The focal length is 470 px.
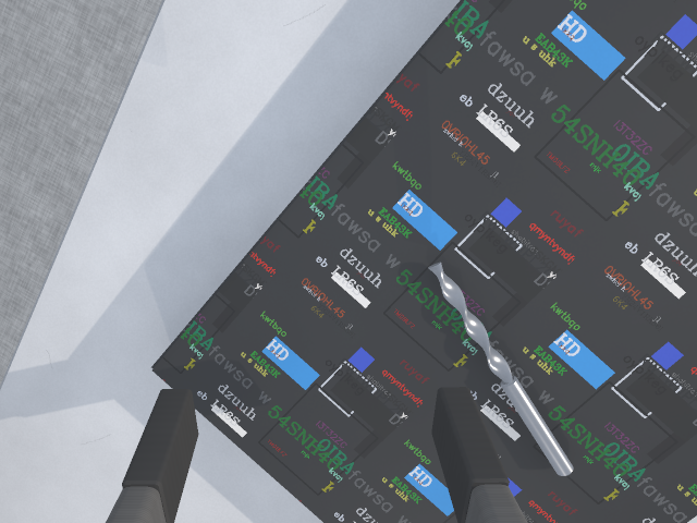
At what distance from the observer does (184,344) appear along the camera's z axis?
6.19 inches

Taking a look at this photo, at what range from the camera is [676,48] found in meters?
0.13

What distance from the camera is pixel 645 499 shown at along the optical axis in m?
0.15

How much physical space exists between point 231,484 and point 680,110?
19.4cm

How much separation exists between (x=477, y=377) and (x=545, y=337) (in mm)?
23

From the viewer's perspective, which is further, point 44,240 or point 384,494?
point 44,240

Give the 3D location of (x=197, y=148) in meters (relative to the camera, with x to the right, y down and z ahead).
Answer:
(-0.054, -0.040, 0.164)

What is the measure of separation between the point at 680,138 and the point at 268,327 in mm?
130

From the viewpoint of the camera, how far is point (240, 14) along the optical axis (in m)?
0.16

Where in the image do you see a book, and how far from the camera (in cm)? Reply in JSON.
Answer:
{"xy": [547, 238], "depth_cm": 14.3}

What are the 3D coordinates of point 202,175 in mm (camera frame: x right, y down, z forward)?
(-53, -30, 166)

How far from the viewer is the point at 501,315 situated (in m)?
0.15

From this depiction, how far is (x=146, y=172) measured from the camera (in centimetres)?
16.7

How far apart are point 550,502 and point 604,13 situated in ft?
0.48

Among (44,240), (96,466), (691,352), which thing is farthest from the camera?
(44,240)

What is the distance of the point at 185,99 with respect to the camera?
16.2 centimetres

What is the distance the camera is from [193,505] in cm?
18.9

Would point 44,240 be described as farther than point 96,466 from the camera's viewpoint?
Yes
